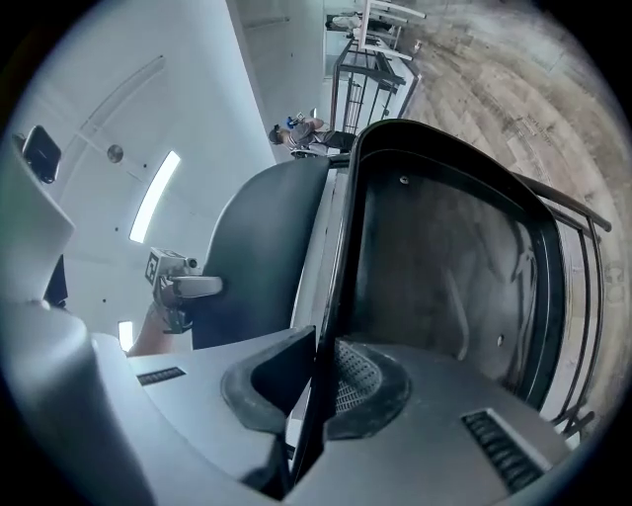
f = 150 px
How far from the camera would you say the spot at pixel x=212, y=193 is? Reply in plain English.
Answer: The distance between the lens and the spot at pixel x=212, y=193 is 296.8 centimeters.
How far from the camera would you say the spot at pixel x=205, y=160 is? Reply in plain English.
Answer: The distance between the lens and the spot at pixel x=205, y=160 is 243.6 centimeters.
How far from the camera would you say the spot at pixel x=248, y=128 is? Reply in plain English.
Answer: The distance between the lens and the spot at pixel x=248, y=128 is 215.8 centimeters.
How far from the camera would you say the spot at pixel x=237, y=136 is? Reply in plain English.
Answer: The distance between the lens and the spot at pixel x=237, y=136 is 234.9 centimeters.
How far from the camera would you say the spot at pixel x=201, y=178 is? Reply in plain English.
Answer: The distance between the lens and the spot at pixel x=201, y=178 is 252.1 centimeters.
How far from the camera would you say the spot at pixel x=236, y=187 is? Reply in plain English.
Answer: The distance between the lens and the spot at pixel x=236, y=187 is 375.4 centimeters.
